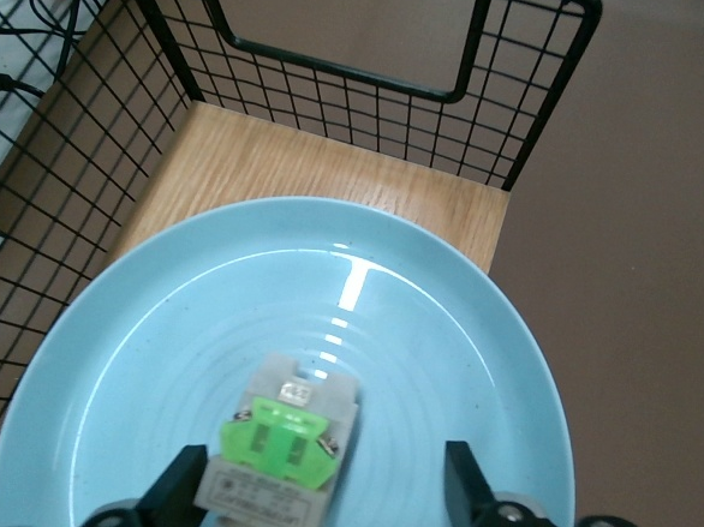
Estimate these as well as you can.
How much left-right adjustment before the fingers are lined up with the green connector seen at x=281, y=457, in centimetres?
1.3cm left

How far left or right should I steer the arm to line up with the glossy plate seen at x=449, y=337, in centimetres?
4.5cm right

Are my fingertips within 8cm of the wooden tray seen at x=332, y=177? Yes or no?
no

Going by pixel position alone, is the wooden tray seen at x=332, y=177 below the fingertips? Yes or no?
no

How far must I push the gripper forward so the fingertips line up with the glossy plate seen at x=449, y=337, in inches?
0.6in

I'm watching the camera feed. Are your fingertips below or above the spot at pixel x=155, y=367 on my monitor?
below

